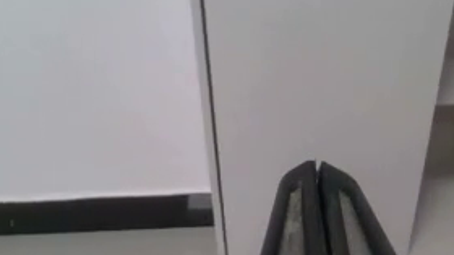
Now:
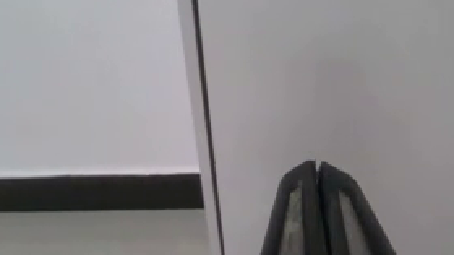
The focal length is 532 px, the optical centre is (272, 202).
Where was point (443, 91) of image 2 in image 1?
[376, 85]
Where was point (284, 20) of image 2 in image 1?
[265, 36]
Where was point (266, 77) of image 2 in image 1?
[255, 76]
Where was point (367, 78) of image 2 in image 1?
[323, 77]
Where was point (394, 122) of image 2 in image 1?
[345, 110]
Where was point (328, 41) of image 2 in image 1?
[295, 50]
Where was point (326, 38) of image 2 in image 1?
[294, 48]
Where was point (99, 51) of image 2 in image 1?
[123, 90]
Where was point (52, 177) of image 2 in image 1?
[78, 199]
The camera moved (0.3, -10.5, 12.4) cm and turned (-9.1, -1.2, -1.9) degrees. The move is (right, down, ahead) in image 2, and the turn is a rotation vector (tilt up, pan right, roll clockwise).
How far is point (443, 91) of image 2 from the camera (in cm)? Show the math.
Same point in image 1: (376, 85)
Lens distortion: small
With the camera's turn undone = (376, 85) rotated by (9.1, 1.2, 1.9) degrees = (399, -4)
Parallax in y = -4 - 91 = -95 px
Pixels from centre = -4 - 202 = -206 px
Depth = (focal length · move down - pixels from centre · move ahead) / parallax = (532 · (-10.5) - (-206) · 12.4) / (-95) = (-5586 - (-2554.4)) / (-95) = -3031.6 / (-95) = 31.9 cm
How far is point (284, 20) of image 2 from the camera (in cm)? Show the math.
Same point in image 1: (265, 36)
Lens distortion: small
With the camera's turn undone = (265, 36) rotated by (9.1, 1.2, 1.9) degrees = (283, -62)
Parallax in y = -62 - 20 = -82 px
Pixels from centre = -62 - 202 = -264 px
Depth = (focal length · move down - pixels from centre · move ahead) / parallax = (532 · (-10.5) - (-264) · 12.4) / (-82) = (-5586 - (-3273.6)) / (-82) = -2312.4 / (-82) = 28.2 cm
